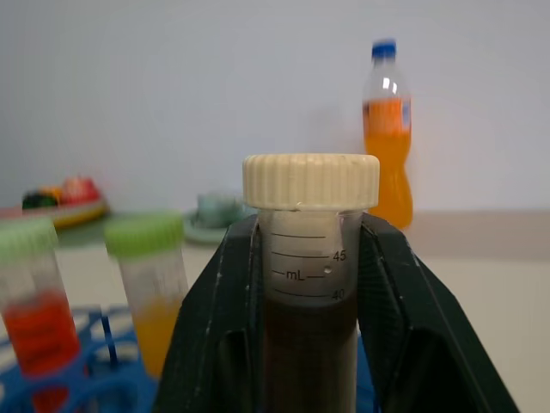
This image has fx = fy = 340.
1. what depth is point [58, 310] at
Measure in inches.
6.5 in
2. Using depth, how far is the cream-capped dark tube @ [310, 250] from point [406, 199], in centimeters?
41.8 cm
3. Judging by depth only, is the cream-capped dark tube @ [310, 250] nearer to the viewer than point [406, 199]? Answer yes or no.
yes
